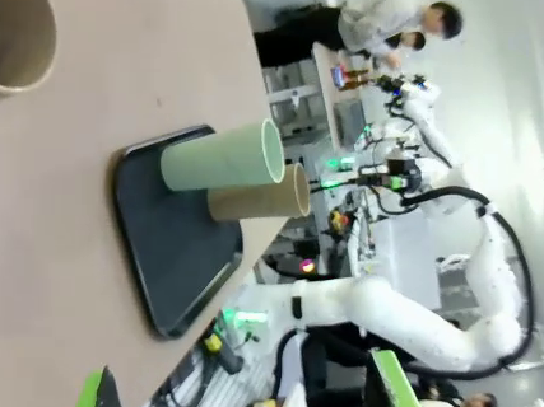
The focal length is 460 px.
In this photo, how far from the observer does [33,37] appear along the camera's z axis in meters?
0.242

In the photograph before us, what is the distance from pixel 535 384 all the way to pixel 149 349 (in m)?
4.214

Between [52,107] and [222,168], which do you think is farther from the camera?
[222,168]

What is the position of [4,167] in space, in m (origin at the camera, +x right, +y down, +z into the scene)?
(-0.242, -0.033, 0.372)

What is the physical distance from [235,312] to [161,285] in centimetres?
55.8

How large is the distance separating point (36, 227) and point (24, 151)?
0.074 m

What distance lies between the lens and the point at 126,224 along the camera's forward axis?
0.524 m

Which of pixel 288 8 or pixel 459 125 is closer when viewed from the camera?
pixel 288 8

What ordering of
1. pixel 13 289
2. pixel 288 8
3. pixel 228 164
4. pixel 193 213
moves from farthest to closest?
pixel 288 8 > pixel 193 213 > pixel 228 164 > pixel 13 289

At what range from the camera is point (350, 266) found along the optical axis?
2.559 metres

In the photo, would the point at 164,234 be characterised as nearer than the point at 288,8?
Yes

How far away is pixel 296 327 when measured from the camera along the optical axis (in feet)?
3.748

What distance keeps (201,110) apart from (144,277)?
36.4 cm

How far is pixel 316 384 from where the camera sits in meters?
2.707

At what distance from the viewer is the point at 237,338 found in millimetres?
1100

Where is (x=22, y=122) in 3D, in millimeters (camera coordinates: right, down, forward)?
(-240, -79, 399)

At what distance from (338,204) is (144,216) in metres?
2.230

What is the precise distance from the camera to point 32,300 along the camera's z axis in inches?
15.08

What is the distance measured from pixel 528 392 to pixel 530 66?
2964mm

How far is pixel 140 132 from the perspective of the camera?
0.600m

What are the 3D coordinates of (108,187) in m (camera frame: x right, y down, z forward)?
(-0.191, -0.019, 0.522)

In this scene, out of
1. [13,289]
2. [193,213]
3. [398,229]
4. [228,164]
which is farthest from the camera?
[398,229]

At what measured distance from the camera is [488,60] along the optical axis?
4.537 m
